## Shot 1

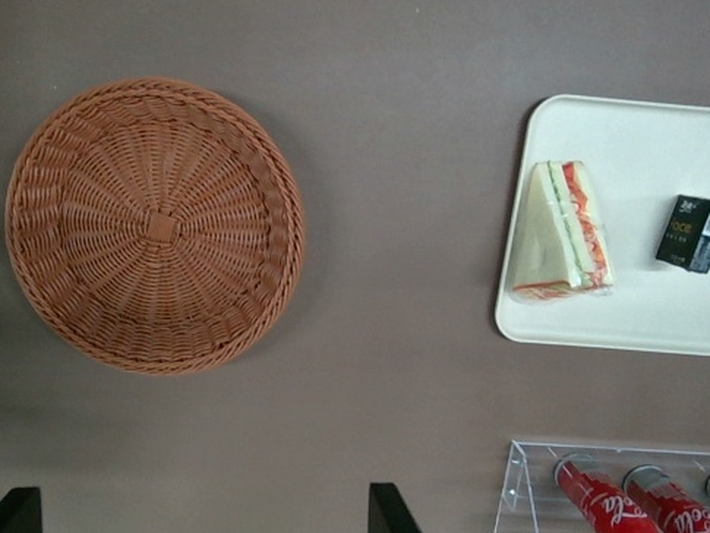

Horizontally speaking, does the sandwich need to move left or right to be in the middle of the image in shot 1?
left
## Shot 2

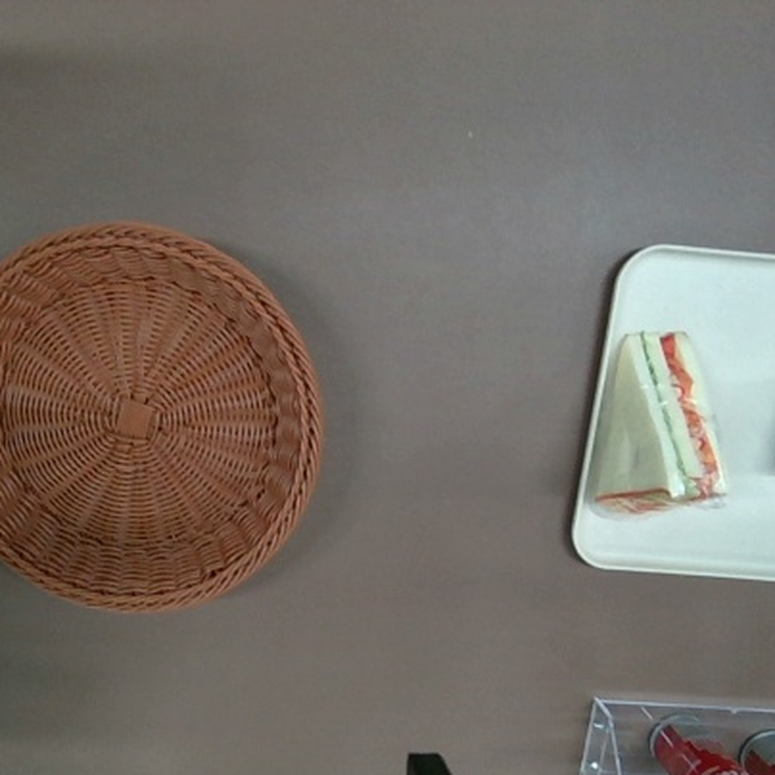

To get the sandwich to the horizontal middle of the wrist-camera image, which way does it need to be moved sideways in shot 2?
left
